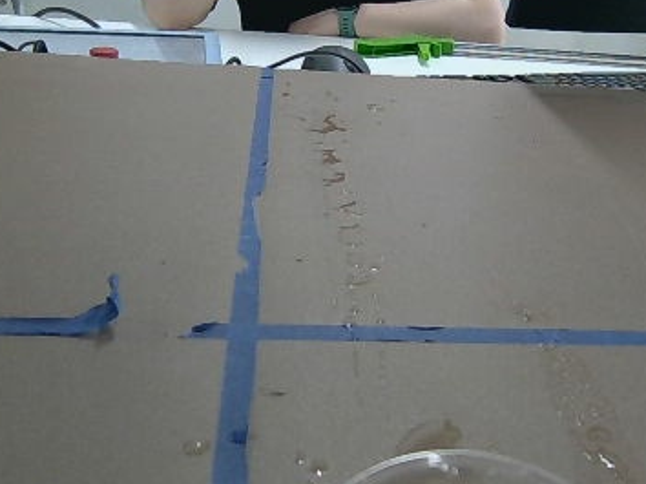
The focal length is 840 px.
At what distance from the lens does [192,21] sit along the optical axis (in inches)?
49.49

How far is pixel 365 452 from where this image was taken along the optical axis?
0.245 meters

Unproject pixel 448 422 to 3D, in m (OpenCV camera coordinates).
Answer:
(0.038, 0.055, 0.259)

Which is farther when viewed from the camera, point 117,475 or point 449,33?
point 449,33

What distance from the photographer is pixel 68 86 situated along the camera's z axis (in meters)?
0.572

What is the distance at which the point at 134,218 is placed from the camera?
0.384 metres

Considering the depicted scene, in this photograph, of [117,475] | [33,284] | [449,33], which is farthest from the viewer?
[449,33]

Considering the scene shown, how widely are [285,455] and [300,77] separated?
1.436 feet

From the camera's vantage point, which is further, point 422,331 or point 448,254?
point 448,254

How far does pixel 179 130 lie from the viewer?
0.504m

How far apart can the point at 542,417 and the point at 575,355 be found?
0.043m

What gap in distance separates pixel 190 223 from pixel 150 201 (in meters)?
0.031

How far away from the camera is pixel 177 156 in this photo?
1.520 ft

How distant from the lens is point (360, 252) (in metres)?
0.366

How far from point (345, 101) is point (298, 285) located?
28.0 centimetres

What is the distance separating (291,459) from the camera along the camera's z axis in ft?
0.790

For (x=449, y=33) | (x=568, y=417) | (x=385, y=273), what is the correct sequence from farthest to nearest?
(x=449, y=33), (x=385, y=273), (x=568, y=417)

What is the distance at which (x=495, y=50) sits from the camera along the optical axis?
4.137 feet

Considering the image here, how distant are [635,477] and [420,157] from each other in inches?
10.85

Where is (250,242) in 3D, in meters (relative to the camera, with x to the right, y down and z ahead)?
(-0.031, 0.000, 0.369)

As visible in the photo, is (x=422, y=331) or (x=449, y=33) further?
(x=449, y=33)

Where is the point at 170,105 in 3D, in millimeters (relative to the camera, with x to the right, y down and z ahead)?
(-98, -89, 550)
